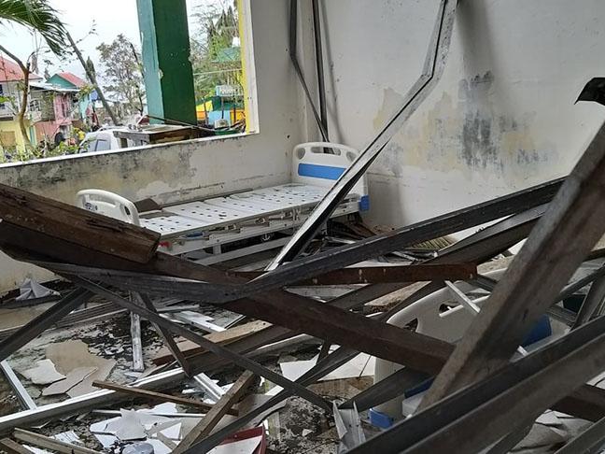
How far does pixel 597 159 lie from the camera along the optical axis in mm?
779

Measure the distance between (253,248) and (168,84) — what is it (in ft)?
4.69

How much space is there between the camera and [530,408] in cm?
82

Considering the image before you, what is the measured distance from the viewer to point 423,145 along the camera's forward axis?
4.34 metres

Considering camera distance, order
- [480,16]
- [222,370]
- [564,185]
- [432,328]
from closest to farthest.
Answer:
[564,185]
[432,328]
[222,370]
[480,16]

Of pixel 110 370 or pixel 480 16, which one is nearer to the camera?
pixel 110 370

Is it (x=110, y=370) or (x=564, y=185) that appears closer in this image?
(x=564, y=185)

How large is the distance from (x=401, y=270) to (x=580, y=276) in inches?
55.8

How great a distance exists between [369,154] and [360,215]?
219 centimetres

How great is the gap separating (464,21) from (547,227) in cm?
339

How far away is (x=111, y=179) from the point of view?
429 centimetres

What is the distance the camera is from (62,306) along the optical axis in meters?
1.10

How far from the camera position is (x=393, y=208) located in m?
4.67

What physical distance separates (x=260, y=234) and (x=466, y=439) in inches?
134

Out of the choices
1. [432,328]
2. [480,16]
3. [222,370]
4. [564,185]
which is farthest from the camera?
[480,16]

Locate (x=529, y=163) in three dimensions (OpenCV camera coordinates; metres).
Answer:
(1.23, -0.35, 3.71)

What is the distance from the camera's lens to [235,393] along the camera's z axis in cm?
247

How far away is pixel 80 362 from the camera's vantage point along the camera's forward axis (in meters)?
3.09

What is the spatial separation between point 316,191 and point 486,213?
3.43 meters

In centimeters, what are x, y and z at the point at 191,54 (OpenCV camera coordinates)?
(-81, -127, 496)

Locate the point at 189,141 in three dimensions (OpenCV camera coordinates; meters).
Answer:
(-0.76, -0.58, 4.58)

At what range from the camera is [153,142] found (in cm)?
455

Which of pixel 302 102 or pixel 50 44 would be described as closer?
pixel 50 44
